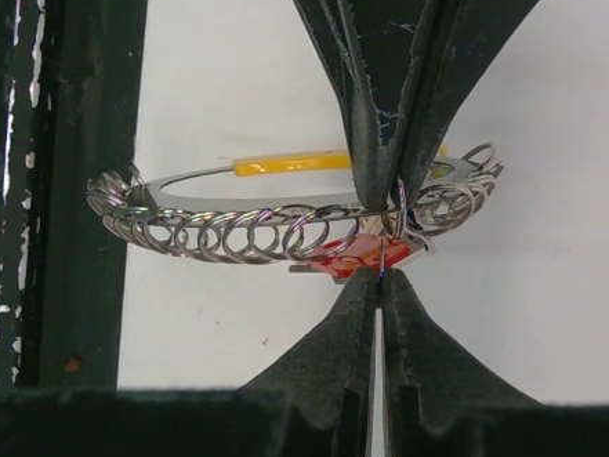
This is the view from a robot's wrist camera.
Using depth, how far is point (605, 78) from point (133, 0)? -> 11.1 inches
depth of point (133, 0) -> 11.1 inches
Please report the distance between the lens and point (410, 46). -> 4.2 inches
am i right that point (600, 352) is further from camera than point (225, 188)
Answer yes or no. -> Yes
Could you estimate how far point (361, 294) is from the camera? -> 4.9 inches
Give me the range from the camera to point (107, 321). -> 11.5 inches
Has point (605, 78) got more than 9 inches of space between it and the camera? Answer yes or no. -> Yes
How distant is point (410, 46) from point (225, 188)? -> 7.9 inches
